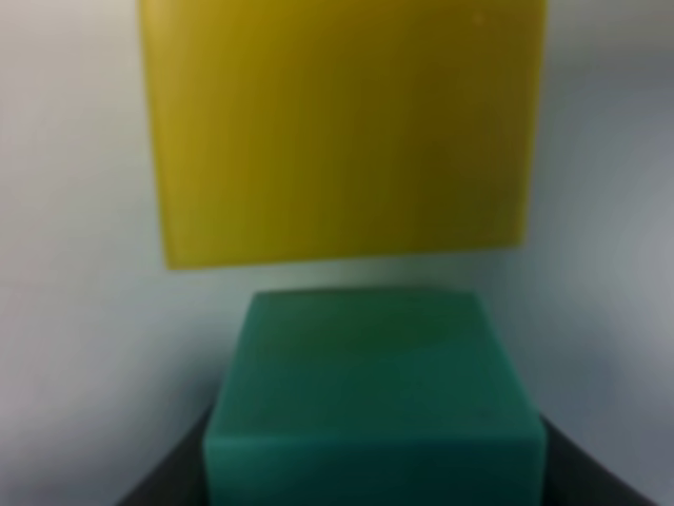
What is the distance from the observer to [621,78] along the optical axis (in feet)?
0.364

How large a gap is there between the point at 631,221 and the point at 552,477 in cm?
5.0

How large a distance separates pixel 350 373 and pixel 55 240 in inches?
2.27

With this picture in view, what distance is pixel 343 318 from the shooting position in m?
0.111

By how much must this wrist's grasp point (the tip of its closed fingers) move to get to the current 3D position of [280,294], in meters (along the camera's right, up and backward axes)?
(-0.014, 0.022, 0.000)

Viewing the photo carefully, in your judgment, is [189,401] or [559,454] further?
[189,401]

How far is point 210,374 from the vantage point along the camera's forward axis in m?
0.122

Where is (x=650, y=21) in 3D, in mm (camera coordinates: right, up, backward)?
(52, 39, -109)

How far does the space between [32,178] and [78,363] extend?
0.034 m

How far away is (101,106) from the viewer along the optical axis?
107 mm

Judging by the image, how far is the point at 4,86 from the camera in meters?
0.103

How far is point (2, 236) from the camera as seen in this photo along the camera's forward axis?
0.364 ft

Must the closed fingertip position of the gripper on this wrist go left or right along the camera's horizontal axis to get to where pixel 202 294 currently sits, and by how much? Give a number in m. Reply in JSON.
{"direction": "left", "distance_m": 0.027}

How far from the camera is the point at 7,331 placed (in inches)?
4.56

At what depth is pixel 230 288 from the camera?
0.383 ft

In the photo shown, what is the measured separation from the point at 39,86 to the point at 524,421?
0.295ft

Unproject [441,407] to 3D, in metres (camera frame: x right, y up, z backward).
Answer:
(0.014, -0.021, -0.088)

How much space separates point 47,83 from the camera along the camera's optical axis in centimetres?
10.4

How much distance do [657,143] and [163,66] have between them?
8.6cm

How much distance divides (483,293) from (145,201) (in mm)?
64

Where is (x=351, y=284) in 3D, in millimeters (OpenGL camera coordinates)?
(2, -6, -120)

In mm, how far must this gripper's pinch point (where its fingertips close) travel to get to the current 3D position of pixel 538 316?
40
